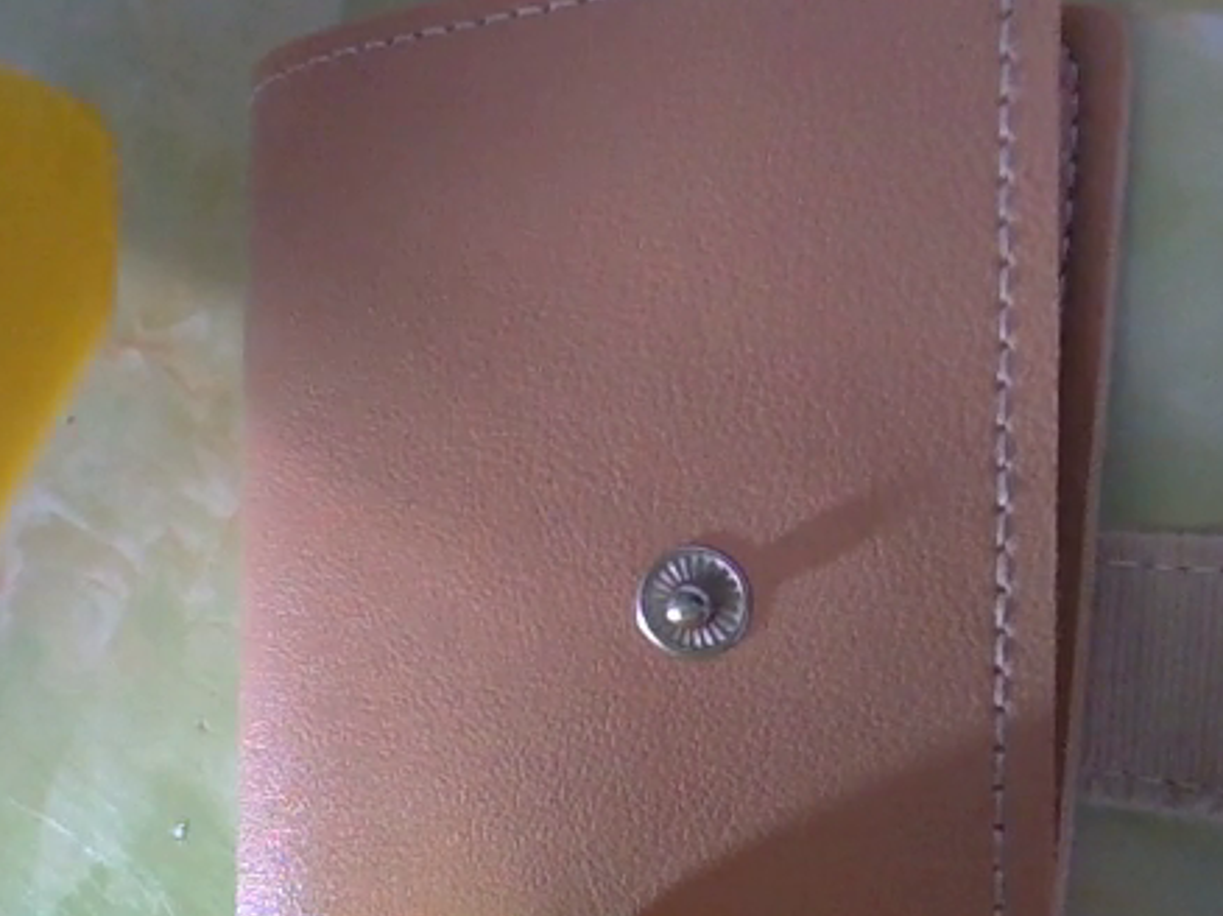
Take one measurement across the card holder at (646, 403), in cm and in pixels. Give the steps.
True size ≈ 7.2 cm
Edge pixels: (243, 535), (1058, 550)
Size in pixels = √((1058 − 243)² + (550 − 535)²) = 815 px
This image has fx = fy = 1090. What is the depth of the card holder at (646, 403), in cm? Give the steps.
Depth = focal length × true size / size in pixels = 1090 × 7.2 / 815 = 9.6 cm
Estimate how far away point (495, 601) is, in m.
0.093
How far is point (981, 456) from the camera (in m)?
0.079
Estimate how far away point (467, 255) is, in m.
0.094
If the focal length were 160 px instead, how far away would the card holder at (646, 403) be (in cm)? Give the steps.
Depth = focal length × true size / size in pixels = 160 × 7.2 / 815 = 1.4 cm
